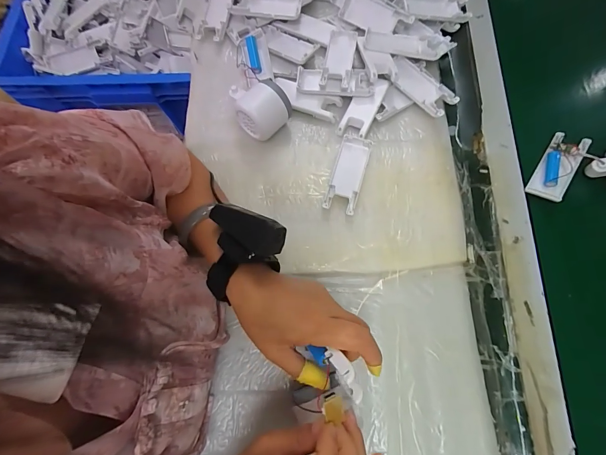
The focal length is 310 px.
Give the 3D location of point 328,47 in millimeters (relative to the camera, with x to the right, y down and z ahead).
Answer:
(37, -263, 453)

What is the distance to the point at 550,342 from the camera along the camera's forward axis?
0.343 meters

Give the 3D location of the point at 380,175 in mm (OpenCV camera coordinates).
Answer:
(99, -65, 393)

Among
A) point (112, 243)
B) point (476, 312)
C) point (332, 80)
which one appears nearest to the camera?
point (112, 243)

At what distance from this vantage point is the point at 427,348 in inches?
13.49

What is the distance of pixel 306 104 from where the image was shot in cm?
42.4

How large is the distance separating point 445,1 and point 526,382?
1.703 feet

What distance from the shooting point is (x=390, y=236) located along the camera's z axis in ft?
1.229

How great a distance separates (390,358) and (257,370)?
14.7 cm

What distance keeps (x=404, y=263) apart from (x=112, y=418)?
30.7 cm

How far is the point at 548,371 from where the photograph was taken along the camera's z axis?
335 millimetres

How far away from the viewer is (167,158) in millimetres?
295

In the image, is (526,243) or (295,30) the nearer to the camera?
(526,243)

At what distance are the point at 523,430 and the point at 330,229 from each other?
11.36 inches

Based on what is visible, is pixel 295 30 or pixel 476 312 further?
pixel 295 30

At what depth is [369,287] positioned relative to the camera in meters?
0.363

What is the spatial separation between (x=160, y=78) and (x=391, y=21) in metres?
0.375

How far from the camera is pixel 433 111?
0.409m

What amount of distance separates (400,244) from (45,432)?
34.5 centimetres

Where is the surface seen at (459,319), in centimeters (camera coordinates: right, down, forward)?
(17.7, 10.5, 35.1)

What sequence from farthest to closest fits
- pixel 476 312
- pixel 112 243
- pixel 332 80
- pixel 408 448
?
1. pixel 332 80
2. pixel 476 312
3. pixel 408 448
4. pixel 112 243

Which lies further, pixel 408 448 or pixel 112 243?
pixel 408 448

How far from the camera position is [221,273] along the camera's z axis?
0.285 meters
